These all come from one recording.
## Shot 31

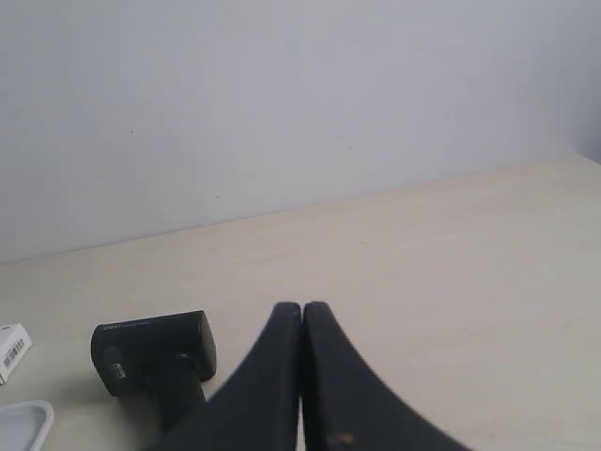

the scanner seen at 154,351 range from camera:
393 mm.
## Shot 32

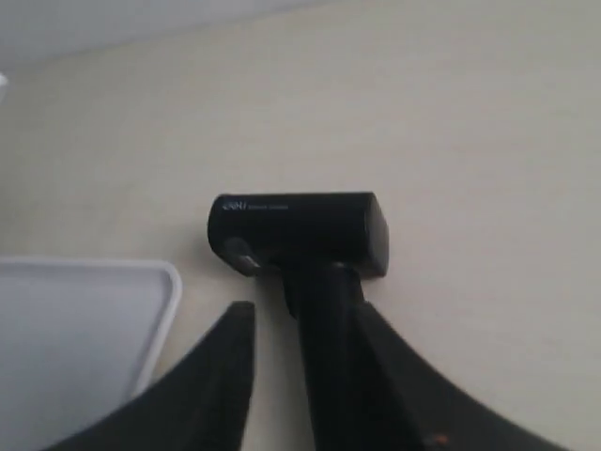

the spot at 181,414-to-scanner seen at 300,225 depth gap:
179 mm.
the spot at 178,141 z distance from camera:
475 mm.
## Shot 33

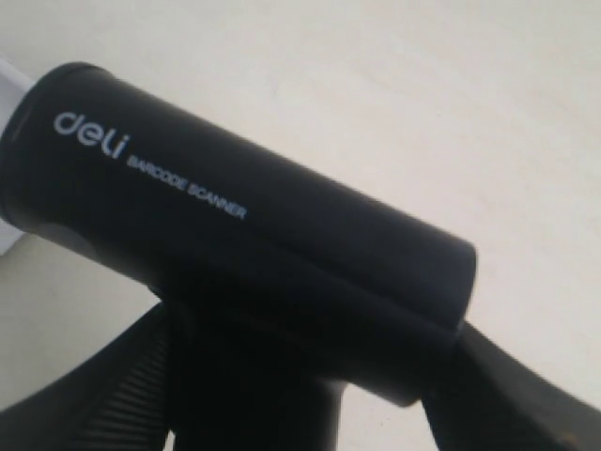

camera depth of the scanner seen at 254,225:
90 mm.
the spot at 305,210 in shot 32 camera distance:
249 mm.
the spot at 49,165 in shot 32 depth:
544 mm.
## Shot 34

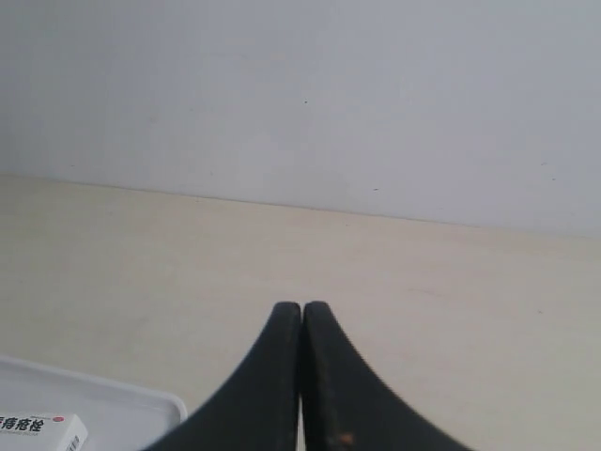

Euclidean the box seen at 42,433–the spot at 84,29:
560 mm.
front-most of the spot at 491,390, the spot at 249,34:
The spot at 491,390.
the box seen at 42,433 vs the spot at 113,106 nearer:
The box seen at 42,433.
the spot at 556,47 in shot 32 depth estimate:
362 mm.
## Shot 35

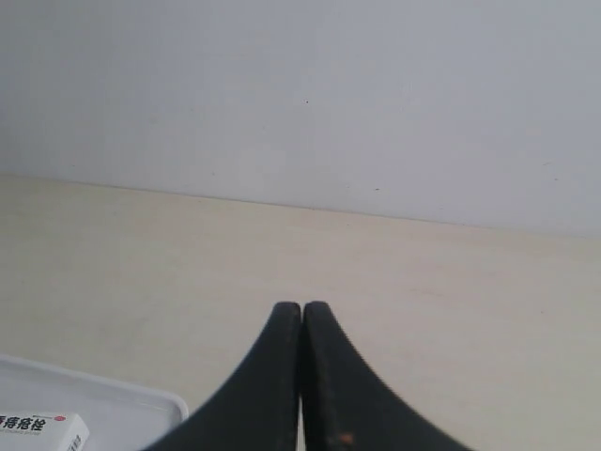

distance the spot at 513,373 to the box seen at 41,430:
443 mm.
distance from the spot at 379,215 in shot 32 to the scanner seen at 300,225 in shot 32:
50 mm.
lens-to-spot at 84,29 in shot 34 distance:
704 mm.
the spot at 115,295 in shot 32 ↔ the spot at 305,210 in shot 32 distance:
210 mm.
